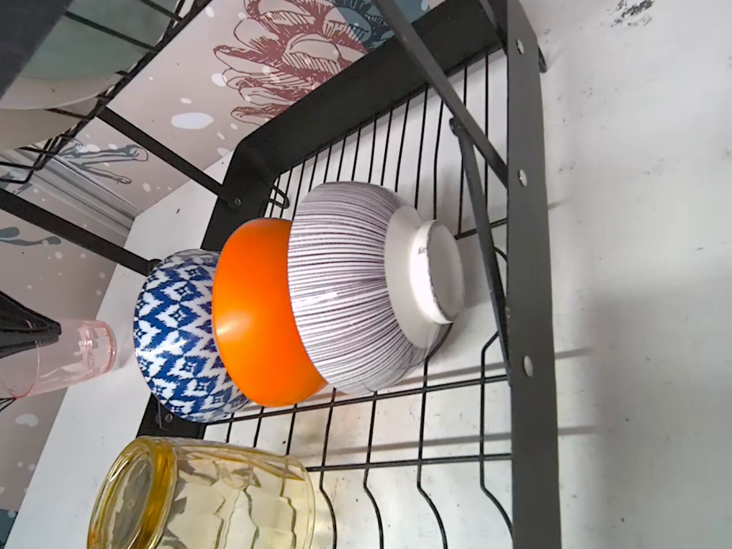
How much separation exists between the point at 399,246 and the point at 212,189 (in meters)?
0.262

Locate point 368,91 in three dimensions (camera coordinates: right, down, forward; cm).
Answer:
(0.3, -14.0, 41.1)

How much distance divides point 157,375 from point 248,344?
8.4 cm

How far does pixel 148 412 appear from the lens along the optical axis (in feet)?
1.160

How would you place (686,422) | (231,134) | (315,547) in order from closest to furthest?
(686,422)
(315,547)
(231,134)

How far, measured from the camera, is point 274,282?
0.266 metres

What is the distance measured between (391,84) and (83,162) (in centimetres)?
63.1

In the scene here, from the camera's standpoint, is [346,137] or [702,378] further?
[346,137]

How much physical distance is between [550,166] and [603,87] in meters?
0.058

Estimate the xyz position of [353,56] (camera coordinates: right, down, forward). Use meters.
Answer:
(-0.013, -0.239, 0.590)

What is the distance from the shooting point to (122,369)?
0.610 m

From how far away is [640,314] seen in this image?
226 mm

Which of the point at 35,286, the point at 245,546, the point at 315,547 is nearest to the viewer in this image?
the point at 245,546

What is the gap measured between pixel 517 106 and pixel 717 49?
116 mm

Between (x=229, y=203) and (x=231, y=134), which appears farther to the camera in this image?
(x=231, y=134)

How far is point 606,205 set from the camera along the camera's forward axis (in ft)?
0.871

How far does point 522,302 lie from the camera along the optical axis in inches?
8.13

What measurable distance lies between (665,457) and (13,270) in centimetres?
87.0

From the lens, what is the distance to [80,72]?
216 mm

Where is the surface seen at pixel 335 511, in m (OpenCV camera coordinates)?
(-0.019, 0.138, 0.293)

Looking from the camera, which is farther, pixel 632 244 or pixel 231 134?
pixel 231 134

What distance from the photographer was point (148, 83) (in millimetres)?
678

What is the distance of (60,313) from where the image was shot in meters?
0.792
